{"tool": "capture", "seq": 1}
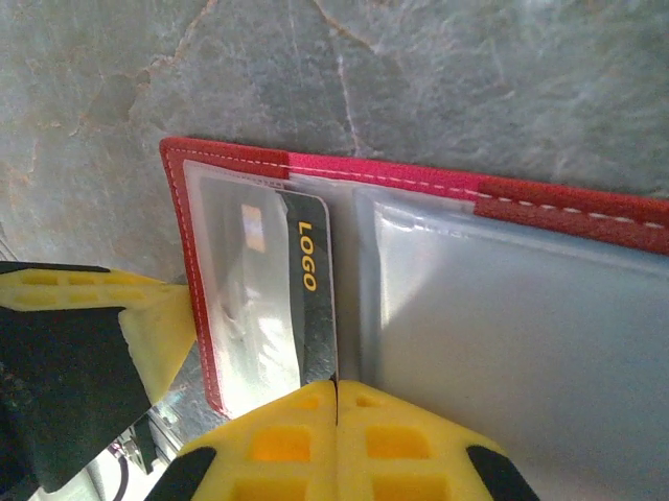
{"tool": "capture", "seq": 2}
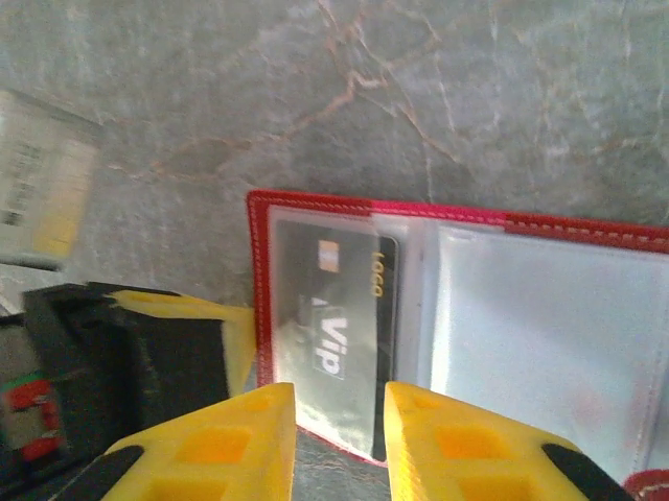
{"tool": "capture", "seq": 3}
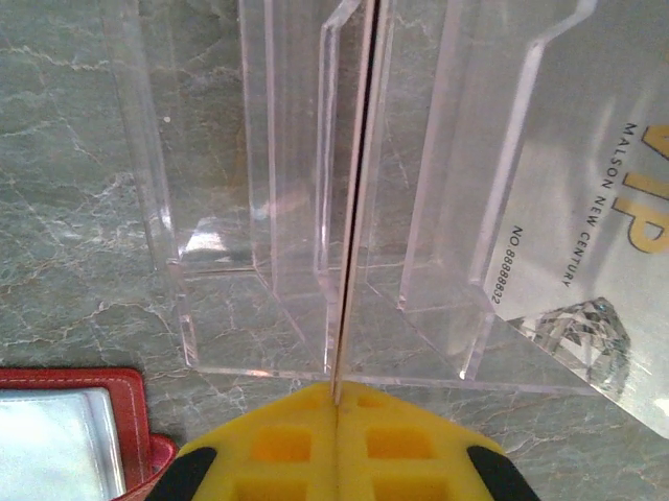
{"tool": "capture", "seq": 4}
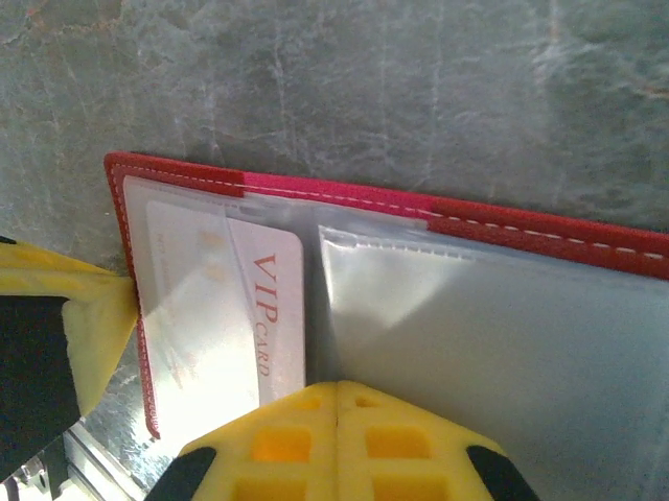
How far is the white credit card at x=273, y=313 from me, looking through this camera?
9.6 cm
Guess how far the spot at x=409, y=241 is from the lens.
7.5 cm
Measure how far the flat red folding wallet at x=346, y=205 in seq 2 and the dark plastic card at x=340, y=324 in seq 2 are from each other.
4.4 cm
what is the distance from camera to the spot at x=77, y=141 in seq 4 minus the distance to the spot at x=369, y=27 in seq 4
6.3 cm
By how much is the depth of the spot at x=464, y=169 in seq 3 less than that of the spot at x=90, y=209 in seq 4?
2.1 cm
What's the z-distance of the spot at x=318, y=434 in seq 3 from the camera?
6.8 cm
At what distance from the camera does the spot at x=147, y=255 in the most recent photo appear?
11.9 cm
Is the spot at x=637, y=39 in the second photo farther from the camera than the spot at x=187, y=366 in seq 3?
no
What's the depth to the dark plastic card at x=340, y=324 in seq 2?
15.0 cm
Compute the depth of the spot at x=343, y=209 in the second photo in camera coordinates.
14.3 cm
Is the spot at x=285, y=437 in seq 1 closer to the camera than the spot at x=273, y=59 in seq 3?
yes
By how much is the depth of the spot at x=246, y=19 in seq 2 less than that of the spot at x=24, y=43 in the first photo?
3.6 cm
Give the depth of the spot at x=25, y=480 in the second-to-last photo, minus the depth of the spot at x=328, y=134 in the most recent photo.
8.3 cm
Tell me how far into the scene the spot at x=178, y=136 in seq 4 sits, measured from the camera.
10.6 cm
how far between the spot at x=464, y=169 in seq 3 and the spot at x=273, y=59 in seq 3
6.2 cm
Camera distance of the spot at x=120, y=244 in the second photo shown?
24.9 cm
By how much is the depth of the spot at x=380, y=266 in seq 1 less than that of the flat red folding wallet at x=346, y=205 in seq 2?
6.6 cm
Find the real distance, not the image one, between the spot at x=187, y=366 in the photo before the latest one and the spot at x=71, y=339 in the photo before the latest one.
4.1 cm
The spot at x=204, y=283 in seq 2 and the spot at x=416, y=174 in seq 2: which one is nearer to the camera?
the spot at x=416, y=174 in seq 2
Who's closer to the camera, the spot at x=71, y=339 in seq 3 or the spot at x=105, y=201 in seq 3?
the spot at x=105, y=201 in seq 3
